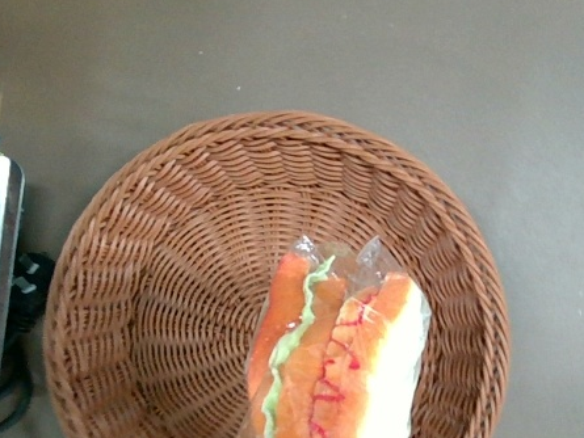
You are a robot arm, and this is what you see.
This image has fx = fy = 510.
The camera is 0.368 m above the table.
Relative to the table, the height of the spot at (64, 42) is 0.000 m.
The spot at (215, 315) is 0.017 m above the table.
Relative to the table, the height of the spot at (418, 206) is 0.050 m.
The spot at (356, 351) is 0.226 m above the table.
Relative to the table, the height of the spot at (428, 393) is 0.017 m.
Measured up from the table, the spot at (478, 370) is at 0.054 m.
